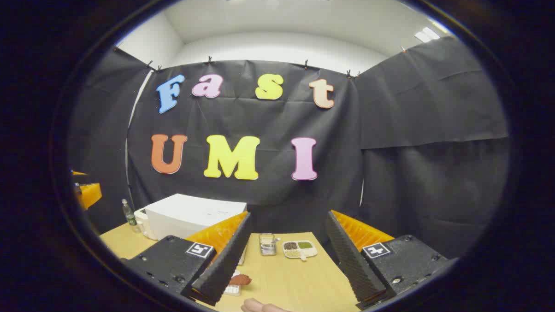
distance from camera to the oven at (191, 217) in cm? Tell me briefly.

From the viewpoint of this photo, the oven at (191, 217) is 44.4 cm away.

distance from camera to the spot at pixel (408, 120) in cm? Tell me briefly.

From the viewpoint of this photo, the spot at pixel (408, 120) is 52.9 cm away.

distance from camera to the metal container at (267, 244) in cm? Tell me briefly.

From the viewpoint of this photo, the metal container at (267, 244) is 61.1 cm away.

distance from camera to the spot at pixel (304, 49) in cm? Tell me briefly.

From the viewpoint of this photo, the spot at pixel (304, 49) is 104.7 cm away.

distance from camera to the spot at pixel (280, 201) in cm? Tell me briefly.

From the viewpoint of this photo, the spot at pixel (280, 201) is 89.7 cm away.

